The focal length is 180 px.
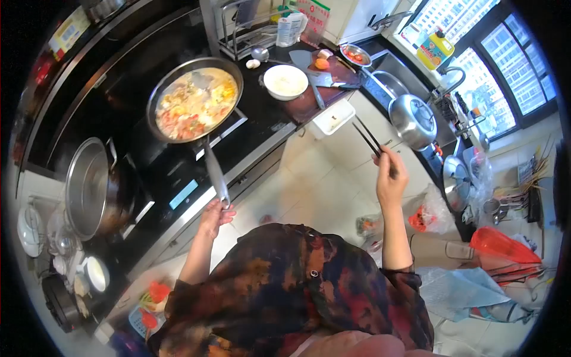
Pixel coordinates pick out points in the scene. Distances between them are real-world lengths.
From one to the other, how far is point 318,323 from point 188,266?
1.132 ft

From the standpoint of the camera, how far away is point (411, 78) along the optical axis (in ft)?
2.600

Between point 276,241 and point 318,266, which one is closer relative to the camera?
point 318,266

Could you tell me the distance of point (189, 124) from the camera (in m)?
0.471

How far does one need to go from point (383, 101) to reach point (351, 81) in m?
0.183

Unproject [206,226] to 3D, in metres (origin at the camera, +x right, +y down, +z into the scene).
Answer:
(-0.209, 0.106, 0.428)

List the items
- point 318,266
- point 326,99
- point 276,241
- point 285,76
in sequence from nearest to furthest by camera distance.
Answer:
point 318,266 → point 276,241 → point 285,76 → point 326,99

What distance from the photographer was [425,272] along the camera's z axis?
2.092ft

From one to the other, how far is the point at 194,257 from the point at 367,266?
38.4 cm

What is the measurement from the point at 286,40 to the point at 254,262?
88.6 cm

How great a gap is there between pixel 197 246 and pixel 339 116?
78.0 centimetres

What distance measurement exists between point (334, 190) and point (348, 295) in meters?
1.168

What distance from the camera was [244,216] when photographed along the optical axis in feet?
4.089

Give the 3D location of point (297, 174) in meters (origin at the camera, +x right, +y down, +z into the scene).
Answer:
(0.069, -0.084, 1.341)

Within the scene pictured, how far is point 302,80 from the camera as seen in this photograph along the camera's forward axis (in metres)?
0.569

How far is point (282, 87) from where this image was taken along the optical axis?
561 mm

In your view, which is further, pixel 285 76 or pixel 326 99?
pixel 326 99

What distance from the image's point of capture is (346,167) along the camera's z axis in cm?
138.7

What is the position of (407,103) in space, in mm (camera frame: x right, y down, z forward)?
(532, -364, 629)

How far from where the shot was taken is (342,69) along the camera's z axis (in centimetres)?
66.3

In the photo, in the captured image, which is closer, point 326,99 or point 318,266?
point 318,266

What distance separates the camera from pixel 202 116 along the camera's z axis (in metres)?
0.479

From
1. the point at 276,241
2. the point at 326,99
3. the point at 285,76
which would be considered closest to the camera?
the point at 276,241
